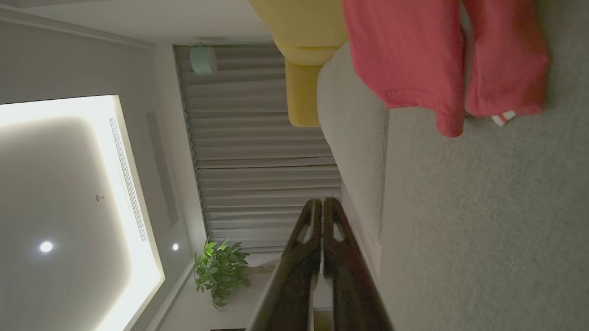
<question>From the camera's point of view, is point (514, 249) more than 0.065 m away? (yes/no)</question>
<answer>Yes</answer>
